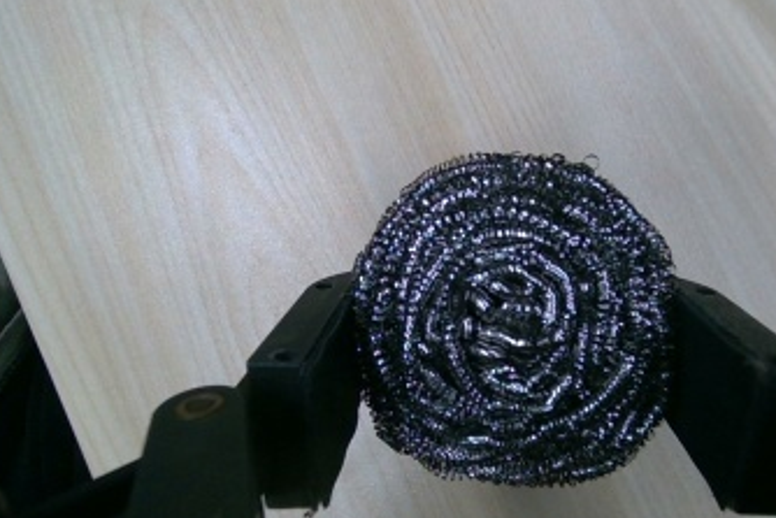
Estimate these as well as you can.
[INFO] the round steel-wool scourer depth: 0.069 meters.
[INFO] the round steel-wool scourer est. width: 0.045 meters.
